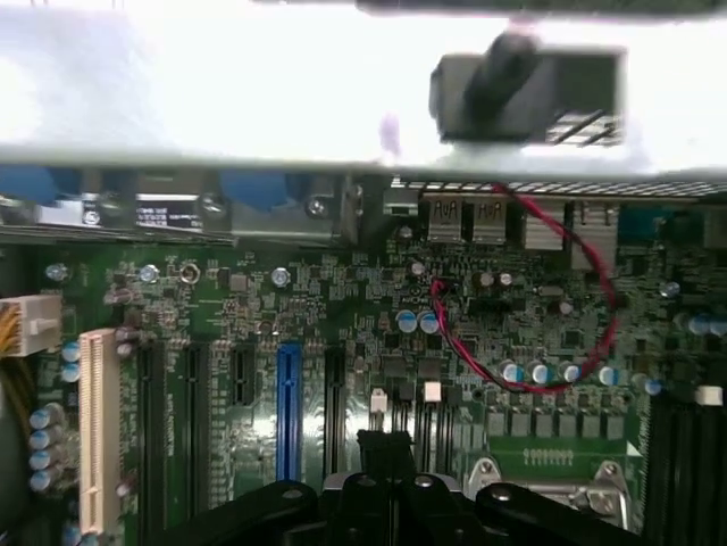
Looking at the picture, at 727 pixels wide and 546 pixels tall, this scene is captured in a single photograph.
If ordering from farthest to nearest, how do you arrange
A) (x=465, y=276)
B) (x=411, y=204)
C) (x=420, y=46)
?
(x=465, y=276), (x=411, y=204), (x=420, y=46)

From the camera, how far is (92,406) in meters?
0.19

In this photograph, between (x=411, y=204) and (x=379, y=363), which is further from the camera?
(x=379, y=363)

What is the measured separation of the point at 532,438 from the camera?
19.9cm

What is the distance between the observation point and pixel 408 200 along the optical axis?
166 mm

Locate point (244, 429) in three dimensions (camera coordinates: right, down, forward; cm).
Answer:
(-5.3, 6.8, 20.0)

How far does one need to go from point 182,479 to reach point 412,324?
0.13 m

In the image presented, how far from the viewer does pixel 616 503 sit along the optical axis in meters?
0.20

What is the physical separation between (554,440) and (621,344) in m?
0.05

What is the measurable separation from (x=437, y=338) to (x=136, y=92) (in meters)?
0.17

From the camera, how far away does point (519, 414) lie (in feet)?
0.63

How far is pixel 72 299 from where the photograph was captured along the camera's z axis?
0.20m

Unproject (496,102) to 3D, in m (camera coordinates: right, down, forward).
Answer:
(0.014, -0.018, 0.046)

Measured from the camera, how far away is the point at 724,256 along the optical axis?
0.641ft

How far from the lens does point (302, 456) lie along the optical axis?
0.20 meters

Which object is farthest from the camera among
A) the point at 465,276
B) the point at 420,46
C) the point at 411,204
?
the point at 465,276

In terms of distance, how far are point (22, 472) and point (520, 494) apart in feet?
0.70

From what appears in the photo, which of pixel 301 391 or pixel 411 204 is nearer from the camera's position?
pixel 411 204

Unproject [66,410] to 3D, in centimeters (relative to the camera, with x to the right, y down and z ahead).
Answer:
(-13.2, 5.9, 19.8)

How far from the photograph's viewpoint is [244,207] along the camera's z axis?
87 mm

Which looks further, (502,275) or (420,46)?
(502,275)

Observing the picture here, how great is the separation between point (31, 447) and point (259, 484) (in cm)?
10.3

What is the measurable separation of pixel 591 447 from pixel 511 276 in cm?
8.5
